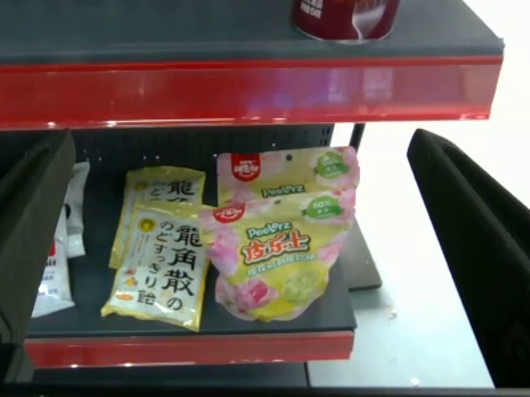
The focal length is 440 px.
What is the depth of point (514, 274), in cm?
8.5
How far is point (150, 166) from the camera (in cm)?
80.5
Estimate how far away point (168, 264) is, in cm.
63.1
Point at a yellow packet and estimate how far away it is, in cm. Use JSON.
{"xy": [158, 284], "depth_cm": 60.9}
